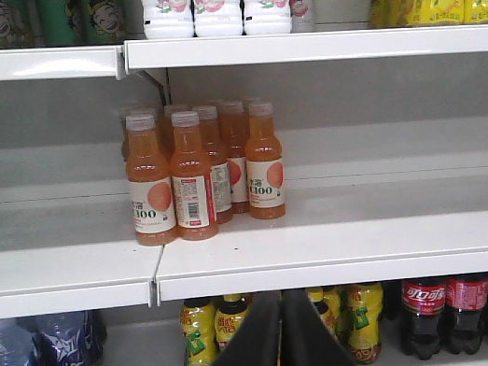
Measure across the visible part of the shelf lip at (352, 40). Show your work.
Physical span ≈ 3.0 cm
Edges: (352, 31), (353, 58)
Span in the image = sqrt((353 - 352)^2 + (58 - 31)^2) = 27 px
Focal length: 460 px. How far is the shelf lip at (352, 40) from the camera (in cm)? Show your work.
Distance from the camera = focal length * physical span / span in the image = 460 * 3.0 / 27 = 51.1 cm
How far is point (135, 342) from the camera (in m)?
0.988
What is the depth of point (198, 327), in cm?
79.6
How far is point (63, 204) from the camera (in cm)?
91.5
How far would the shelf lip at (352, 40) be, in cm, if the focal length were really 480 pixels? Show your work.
Distance from the camera = focal length * physical span / span in the image = 480 * 3.0 / 27 = 53.3 cm
